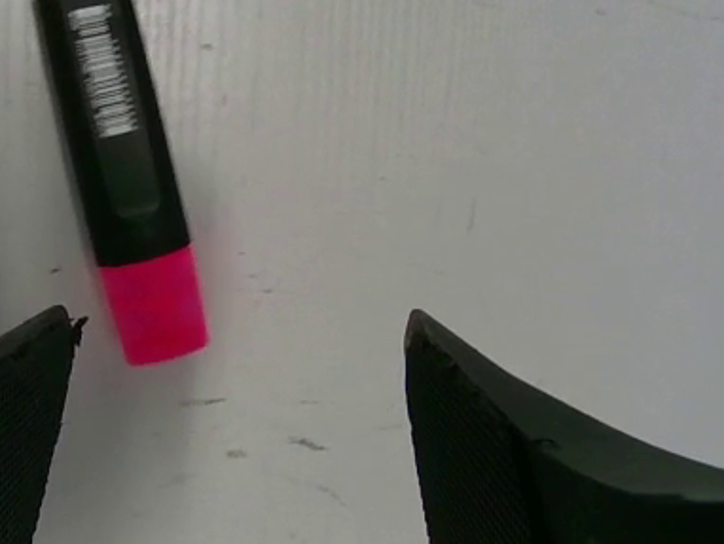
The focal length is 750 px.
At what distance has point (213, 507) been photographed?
0.250m

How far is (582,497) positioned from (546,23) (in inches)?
8.32

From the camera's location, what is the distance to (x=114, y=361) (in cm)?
21.8

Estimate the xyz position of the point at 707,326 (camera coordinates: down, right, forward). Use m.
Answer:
(0.023, 0.146, 0.336)

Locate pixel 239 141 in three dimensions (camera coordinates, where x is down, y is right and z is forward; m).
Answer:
(-0.038, -0.036, 0.214)

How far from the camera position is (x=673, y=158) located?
29.5 centimetres

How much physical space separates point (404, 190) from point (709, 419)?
0.669 feet

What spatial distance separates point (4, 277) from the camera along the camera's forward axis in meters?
0.195

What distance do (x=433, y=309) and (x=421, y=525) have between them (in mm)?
91

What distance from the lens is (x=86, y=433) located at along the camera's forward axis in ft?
0.725

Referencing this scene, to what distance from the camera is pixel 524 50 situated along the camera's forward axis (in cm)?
24.9

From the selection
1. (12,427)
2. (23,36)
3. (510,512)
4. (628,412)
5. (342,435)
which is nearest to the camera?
(510,512)

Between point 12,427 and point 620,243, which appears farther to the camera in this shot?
point 620,243

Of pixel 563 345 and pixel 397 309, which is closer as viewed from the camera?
pixel 397 309

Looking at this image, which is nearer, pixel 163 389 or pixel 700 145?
pixel 163 389

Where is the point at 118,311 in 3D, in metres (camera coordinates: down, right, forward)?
(0.011, -0.068, 0.202)

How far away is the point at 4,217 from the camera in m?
0.190

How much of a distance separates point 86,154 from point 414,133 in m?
0.105

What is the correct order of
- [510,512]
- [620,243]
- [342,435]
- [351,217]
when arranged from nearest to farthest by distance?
[510,512] < [351,217] < [342,435] < [620,243]

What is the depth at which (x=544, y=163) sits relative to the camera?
26.8 cm

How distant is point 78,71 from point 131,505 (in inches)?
5.49

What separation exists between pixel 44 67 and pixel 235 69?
5.3 cm

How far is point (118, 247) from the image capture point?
193mm
